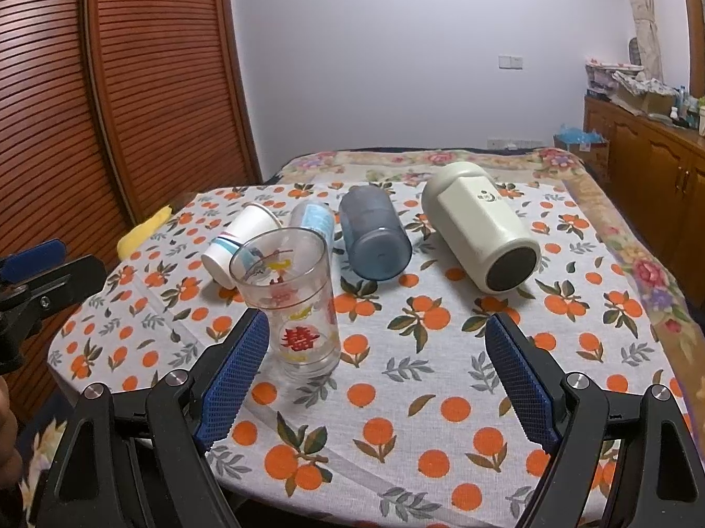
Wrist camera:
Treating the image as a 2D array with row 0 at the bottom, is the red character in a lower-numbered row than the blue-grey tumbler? Yes.
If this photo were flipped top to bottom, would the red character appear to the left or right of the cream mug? Left.
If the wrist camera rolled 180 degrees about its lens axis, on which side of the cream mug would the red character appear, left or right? Right.
